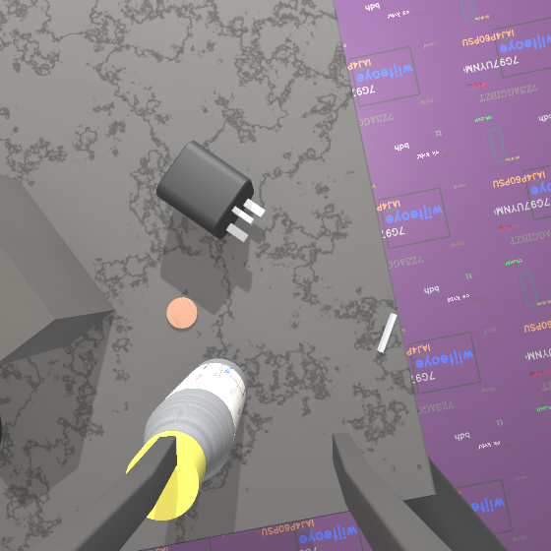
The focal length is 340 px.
Given the coin at (182, 313) and the block at (39, 281), return the one closer to the camera.
the block
Determine whether the bottle at (197, 431) is positioned farther from the camera than the spot at pixel (501, 340). Return a boolean.
false
i need the depth for the charger at (209, 192)
Roughly is fine.
22 cm
Check which of the spot at pixel (509, 73) and the spot at pixel (275, 504) is farther from the camera.
the spot at pixel (509, 73)
